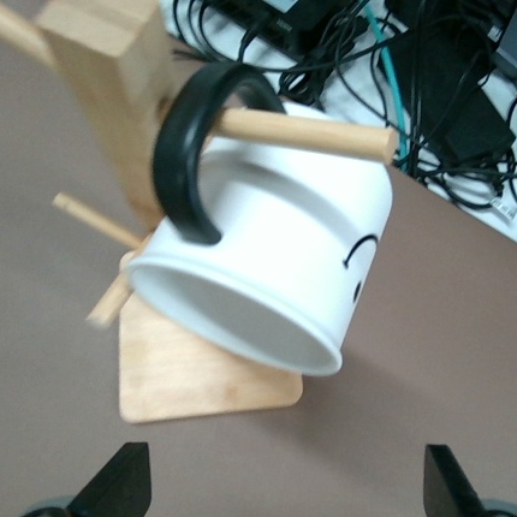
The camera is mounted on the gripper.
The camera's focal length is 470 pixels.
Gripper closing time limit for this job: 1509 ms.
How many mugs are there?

One

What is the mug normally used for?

Holding drinks

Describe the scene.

A white mug with a black handle hangs from a peg on a light wooden stand. The stand rests on a plain brownish surface, with a tangle of dark cables and a teal one at the top right. Two dark gripper fingers show at the bottom edge.

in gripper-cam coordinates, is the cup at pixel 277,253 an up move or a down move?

up

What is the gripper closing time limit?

1509 ms

